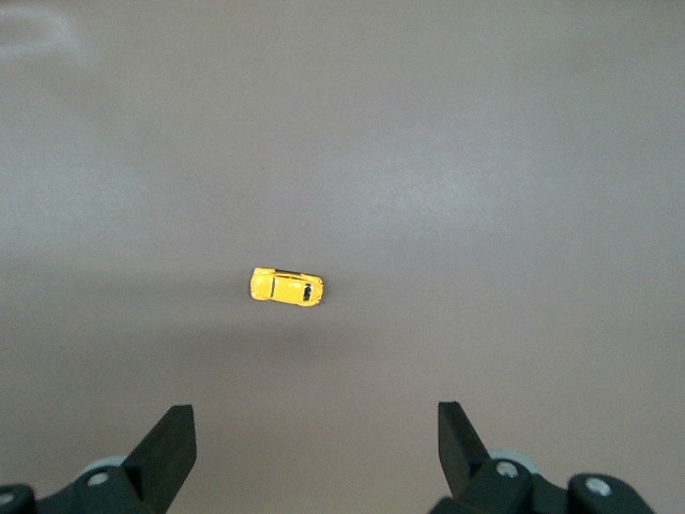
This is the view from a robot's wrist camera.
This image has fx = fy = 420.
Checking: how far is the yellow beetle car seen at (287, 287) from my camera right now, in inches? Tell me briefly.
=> Approximately 22.8 inches.
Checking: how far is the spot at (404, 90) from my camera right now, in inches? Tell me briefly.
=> Approximately 23.4 inches.
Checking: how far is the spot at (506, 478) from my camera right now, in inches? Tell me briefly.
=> Approximately 4.0 inches.
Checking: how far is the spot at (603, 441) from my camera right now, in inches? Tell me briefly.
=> Approximately 24.4 inches.
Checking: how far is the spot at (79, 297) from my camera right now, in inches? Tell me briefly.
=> Approximately 24.7 inches.
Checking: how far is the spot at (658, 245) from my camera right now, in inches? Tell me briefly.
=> Approximately 23.5 inches.
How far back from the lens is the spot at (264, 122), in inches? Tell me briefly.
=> It's 23.7 inches away.
